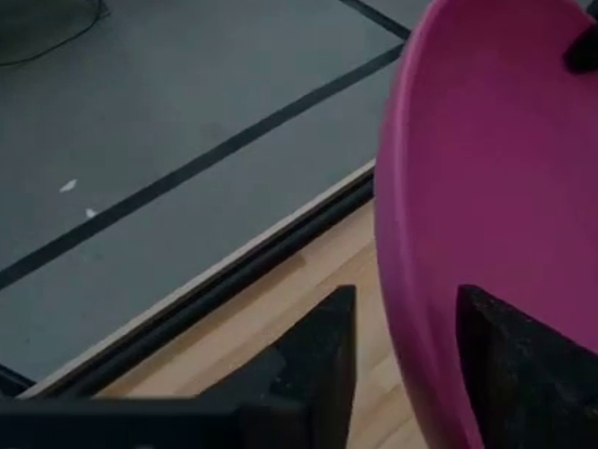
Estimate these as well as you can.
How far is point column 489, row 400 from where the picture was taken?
0.08 metres

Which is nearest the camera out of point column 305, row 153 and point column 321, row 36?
point column 305, row 153

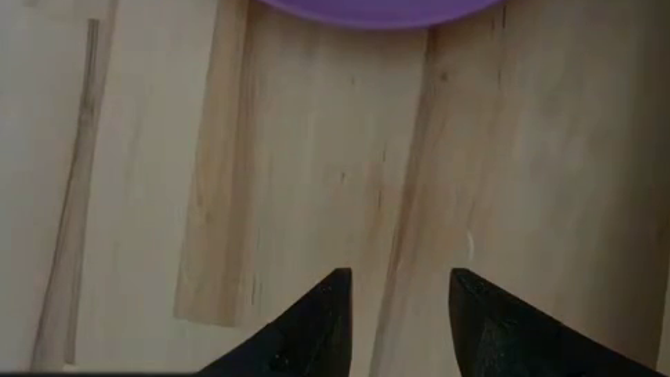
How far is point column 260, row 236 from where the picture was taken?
0.20 metres

